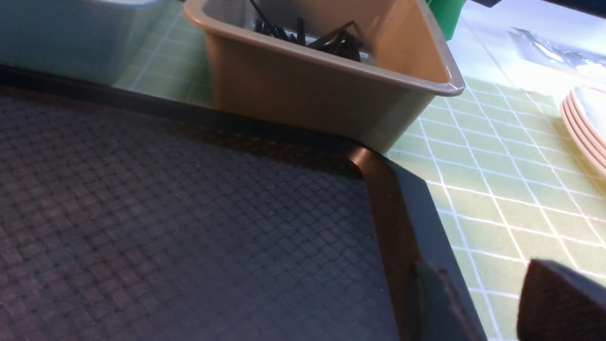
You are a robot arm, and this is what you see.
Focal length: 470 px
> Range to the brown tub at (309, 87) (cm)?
approx. 37.7 centimeters
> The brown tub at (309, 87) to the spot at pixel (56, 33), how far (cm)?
approx. 20.1 centimeters
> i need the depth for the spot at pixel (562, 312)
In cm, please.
approx. 9.0 centimeters
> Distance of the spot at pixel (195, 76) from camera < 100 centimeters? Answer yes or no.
yes
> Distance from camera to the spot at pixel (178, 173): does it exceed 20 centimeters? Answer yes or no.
yes
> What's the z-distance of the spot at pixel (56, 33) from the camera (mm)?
approx. 372 millimeters
